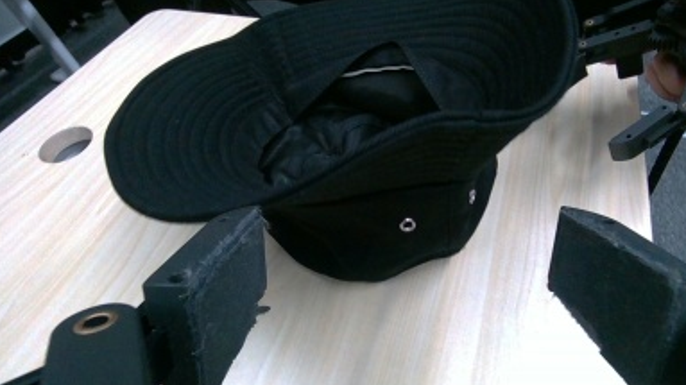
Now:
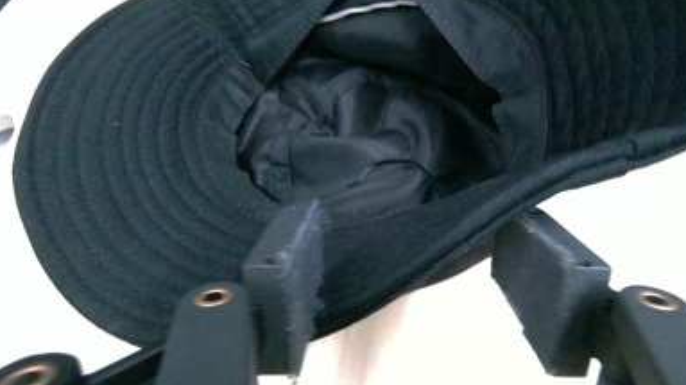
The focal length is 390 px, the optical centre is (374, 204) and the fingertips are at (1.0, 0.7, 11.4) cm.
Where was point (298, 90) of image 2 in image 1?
[318, 126]
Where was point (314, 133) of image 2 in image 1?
[324, 157]
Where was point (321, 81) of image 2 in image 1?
[336, 120]
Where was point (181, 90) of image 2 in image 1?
[229, 109]
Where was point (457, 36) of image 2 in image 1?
[436, 90]
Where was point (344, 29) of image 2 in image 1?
[360, 83]
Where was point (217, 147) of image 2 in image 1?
[246, 153]
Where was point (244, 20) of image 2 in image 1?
[286, 70]
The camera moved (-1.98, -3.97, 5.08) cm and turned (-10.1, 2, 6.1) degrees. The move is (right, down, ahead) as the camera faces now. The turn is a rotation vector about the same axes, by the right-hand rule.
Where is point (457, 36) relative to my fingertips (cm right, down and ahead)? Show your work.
Same point in image 1: (436, 90)
Lens distortion: small
Without the rotation = (436, 90) rotated by (10.1, -2, -6.1) degrees = (409, 5)
Disparity in x = 409 − 457 = -48 px
Pixels from centre = 409 − 374 = 35 px
Depth = (focal length × move right − pixels from centre × move ahead) ÷ disparity = (390 × (-1.98) − 35 × 5.08) ÷ (-48) = (-772.2 − 177.8) ÷ (-48) = -950 ÷ (-48) = 19.8 cm
Right of the camera = (x − centre x) × depth ÷ focal length = (457 − 374) × 19.8 ÷ 390 = 4.2 cm
Down from the camera = (y − centre y) × depth ÷ focal length = (36 − 204) × 19.8 ÷ 390 = -8.5 cm
From the fingertips = (right, down, depth) − fingertips = (4.2, -8.5, 19.8) − (1.0, 0.7, 11.4) = (3.2, -9.2, 8.4) cm
If I closed now, would that point be between the fingertips? no
